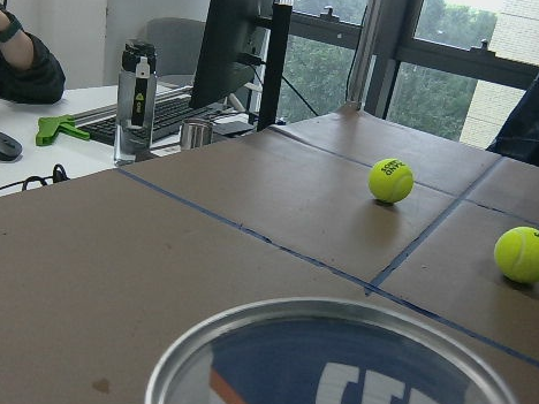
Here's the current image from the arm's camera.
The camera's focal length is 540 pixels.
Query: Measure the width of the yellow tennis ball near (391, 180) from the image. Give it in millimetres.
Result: 64 mm
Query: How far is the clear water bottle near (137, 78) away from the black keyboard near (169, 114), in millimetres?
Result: 403 mm
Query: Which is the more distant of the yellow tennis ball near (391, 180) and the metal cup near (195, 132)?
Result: the metal cup
